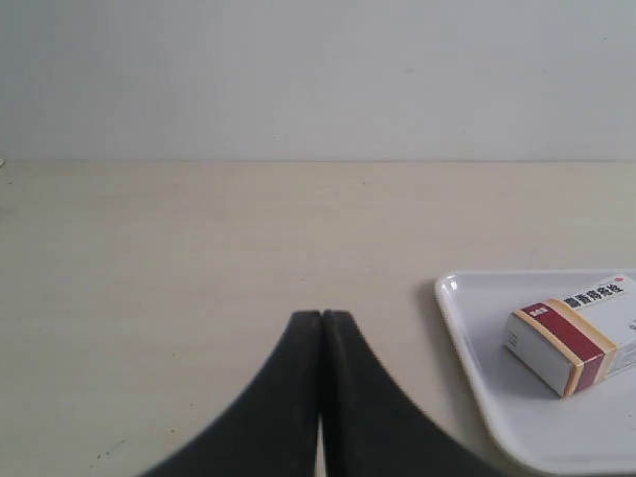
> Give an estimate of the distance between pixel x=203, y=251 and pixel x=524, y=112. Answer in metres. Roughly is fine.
0.41 m or so.
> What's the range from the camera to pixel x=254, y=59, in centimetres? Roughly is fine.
I'd estimate 57 cm.
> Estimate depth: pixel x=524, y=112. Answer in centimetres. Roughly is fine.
About 61 cm from the camera.
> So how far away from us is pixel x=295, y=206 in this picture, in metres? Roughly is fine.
Depth: 0.56 m.
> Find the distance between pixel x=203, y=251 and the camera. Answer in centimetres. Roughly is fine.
49 cm from the camera.
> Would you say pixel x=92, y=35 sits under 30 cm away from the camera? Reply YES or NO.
NO
